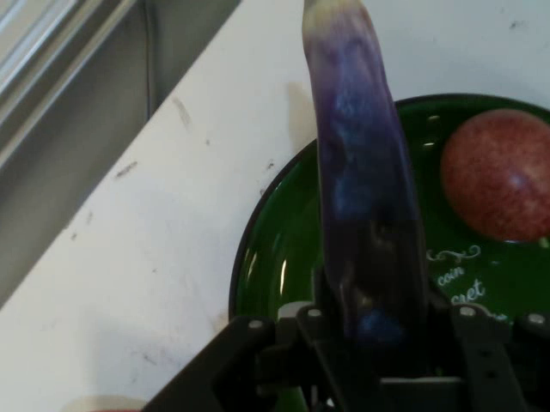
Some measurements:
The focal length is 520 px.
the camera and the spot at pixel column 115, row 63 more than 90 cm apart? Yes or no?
No
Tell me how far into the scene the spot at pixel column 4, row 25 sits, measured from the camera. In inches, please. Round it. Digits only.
16
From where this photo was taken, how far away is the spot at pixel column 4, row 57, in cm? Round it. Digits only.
40
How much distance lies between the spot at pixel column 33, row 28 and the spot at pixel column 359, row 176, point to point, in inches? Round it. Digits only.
14
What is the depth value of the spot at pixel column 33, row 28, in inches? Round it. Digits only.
16
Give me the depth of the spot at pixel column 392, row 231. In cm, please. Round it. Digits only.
15
